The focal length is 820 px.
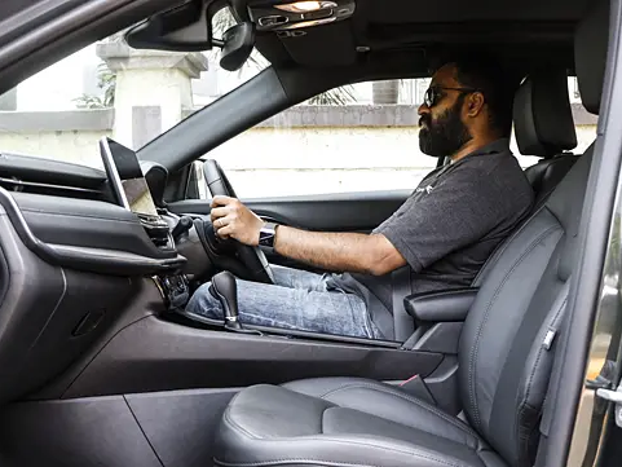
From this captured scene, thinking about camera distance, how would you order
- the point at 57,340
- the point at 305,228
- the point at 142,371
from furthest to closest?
the point at 305,228
the point at 142,371
the point at 57,340

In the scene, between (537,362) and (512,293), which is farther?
(512,293)

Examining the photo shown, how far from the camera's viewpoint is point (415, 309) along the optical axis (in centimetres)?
211

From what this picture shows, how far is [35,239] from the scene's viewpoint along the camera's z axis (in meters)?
1.37

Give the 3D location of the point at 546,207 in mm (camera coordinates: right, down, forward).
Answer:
(571, -63, 1967)

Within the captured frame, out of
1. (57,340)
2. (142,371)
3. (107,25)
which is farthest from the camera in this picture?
(142,371)

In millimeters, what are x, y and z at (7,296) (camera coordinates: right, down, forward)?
(-495, 103, 1336)

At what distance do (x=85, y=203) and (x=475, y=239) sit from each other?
1.12 m

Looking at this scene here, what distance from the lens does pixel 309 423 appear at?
1573 mm

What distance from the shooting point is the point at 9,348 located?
139 centimetres

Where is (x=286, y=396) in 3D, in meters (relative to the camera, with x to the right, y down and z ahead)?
(-0.05, 0.35, 1.76)

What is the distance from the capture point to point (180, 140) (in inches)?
105

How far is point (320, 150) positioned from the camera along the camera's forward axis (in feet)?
16.5

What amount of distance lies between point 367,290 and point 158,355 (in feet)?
2.64

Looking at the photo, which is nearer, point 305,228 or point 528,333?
point 528,333

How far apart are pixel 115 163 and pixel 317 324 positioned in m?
0.76

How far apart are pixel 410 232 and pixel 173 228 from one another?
2.11 ft

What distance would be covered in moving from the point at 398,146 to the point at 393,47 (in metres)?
2.18

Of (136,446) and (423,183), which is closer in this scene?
(136,446)

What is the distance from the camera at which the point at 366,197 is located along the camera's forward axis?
3.32 m

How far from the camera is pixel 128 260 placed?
1598mm

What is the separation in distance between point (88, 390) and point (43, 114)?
639 millimetres

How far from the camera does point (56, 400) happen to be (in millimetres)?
1799
